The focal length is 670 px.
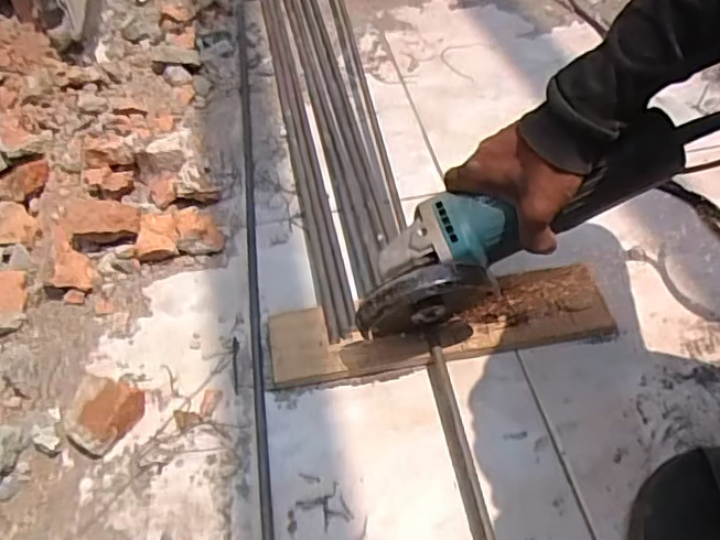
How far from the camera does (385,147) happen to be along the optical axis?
735 mm

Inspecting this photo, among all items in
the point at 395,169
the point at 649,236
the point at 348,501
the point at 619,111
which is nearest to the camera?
the point at 619,111

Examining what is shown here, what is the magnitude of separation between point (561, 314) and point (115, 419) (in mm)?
366

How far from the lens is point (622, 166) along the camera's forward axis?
19.16 inches

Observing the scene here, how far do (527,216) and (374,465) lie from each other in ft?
0.71

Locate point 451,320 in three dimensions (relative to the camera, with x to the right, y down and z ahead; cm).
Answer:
(7.8, 4.2, 56.4)

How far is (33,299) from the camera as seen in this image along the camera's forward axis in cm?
62.5

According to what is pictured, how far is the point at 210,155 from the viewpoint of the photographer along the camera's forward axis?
2.441 feet

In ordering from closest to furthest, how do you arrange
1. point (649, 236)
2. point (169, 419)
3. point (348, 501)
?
point (348, 501), point (169, 419), point (649, 236)

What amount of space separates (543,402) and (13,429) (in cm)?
41.2

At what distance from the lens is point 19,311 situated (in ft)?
2.01

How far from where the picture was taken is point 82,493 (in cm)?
50.1

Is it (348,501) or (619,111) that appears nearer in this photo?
(619,111)

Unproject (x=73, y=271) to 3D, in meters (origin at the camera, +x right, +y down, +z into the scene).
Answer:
(-0.256, 0.001, 0.606)

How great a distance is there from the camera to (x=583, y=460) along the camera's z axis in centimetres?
49.5

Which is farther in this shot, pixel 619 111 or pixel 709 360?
pixel 709 360

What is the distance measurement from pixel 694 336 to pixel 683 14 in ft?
0.93

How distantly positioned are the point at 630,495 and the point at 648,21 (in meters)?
0.32

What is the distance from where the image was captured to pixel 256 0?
0.95 m

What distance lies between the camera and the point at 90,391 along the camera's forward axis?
517mm

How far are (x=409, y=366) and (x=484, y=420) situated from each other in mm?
75

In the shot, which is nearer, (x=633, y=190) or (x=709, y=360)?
(x=633, y=190)

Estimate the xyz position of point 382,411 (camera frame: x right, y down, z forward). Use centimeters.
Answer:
(1.8, 11.3, 53.2)
